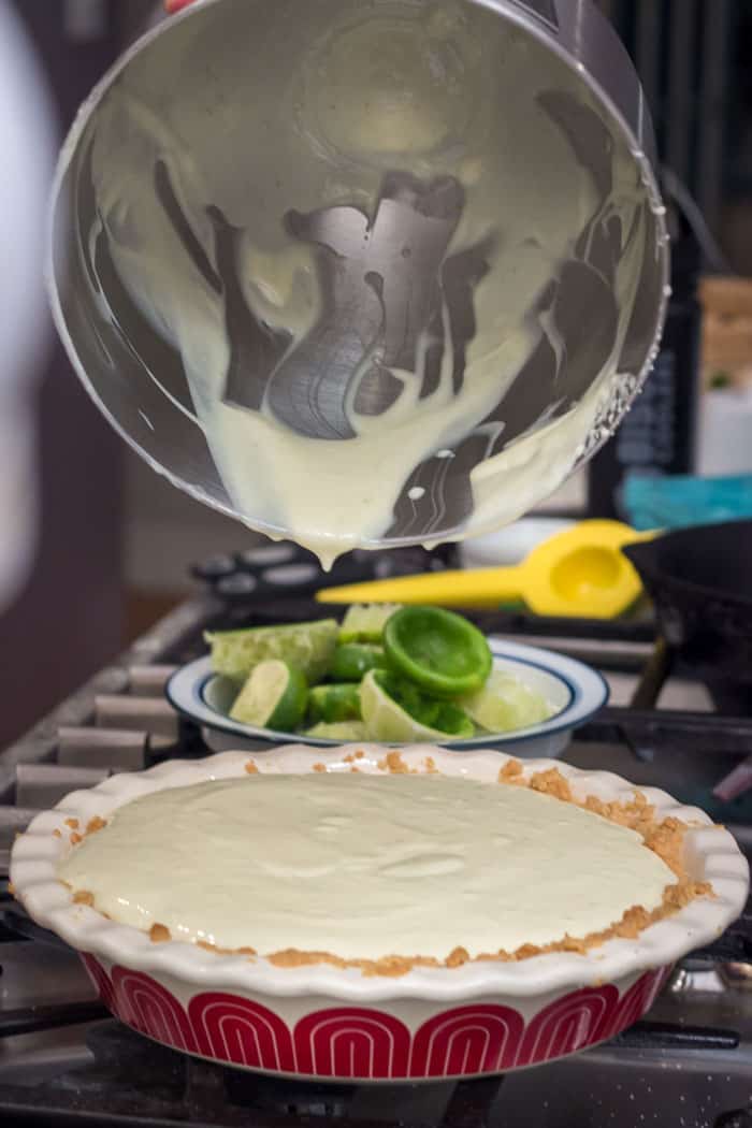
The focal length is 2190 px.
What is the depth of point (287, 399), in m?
0.958
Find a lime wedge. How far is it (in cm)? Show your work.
Position in the image: (275, 646)
Endpoints: (212, 653), (336, 644)
Size in the image = √((336 - 212)² + (653 - 644)²) = 124 px
Real size ≈ 5.7 cm
Depth = focal length · real size / size in the image = 2190 · 5.7 / 124 = 100.7 cm
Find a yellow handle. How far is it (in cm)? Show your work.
Position in the image: (435, 588)
Endpoints: (316, 596), (521, 586)
Size in the image = √((521 - 316)² + (596 - 586)²) = 205 px
Real size ≈ 11.4 cm
Depth = focal length · real size / size in the image = 2190 · 11.4 / 205 = 121.8 cm
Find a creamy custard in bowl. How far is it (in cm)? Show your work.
Position in the image: (382, 866)
Endpoints: (62, 866), (707, 888)
Size in the image = √((707 - 62)² + (888 - 866)²) = 645 px
Real size ≈ 23.3 cm
Depth = focal length · real size / size in the image = 2190 · 23.3 / 645 = 79.1 cm
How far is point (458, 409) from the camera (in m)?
0.958
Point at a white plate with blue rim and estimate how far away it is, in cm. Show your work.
Position in the image: (507, 656)
Endpoints: (179, 711), (606, 697)
Size in the image = √((606 - 179)² + (711 - 697)²) = 427 px
Real size ≈ 19.2 cm
Depth = focal length · real size / size in the image = 2190 · 19.2 / 427 = 98.5 cm
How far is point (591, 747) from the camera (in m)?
1.020
